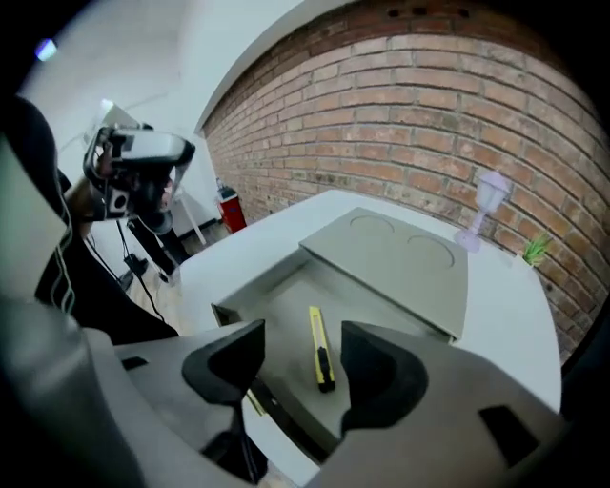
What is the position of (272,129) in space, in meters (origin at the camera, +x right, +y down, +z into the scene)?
(-0.182, -0.614, 0.630)

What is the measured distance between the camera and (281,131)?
59.8 centimetres

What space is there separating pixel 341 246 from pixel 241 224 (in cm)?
166.9

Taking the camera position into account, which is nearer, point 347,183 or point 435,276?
point 435,276

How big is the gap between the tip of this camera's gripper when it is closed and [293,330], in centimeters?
7.2

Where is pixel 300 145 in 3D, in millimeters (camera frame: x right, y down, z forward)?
(-26, -449, 572)

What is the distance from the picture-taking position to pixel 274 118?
0.579 metres

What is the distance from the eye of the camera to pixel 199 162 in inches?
61.25

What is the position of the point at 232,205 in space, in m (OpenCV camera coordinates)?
(-0.817, -0.436, 1.451)

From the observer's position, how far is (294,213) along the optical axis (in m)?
0.416

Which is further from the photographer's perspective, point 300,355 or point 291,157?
point 291,157

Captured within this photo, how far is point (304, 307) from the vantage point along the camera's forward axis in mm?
181

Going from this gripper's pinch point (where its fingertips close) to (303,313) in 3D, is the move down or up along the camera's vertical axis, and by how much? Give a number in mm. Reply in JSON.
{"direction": "down", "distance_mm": 35}

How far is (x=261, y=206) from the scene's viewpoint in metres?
1.148

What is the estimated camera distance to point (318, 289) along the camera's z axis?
7.89 inches

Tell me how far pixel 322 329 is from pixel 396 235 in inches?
7.44

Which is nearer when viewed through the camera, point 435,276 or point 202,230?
point 435,276

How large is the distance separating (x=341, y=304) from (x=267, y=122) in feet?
2.959

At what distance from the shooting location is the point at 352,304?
0.174 metres

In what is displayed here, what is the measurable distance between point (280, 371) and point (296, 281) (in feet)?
0.401

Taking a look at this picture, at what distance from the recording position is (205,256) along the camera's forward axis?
29.9 centimetres

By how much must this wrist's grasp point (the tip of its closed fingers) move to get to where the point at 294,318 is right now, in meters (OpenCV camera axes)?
(-0.007, 0.040, 0.063)

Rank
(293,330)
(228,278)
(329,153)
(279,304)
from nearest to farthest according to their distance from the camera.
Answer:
1. (293,330)
2. (279,304)
3. (228,278)
4. (329,153)

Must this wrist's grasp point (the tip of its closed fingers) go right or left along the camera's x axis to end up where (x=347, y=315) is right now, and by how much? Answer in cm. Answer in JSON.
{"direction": "right", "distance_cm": 5.7}

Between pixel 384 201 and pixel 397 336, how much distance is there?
48.5cm

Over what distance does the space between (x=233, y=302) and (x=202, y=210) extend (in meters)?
2.305

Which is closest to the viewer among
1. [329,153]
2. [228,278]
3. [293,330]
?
[293,330]
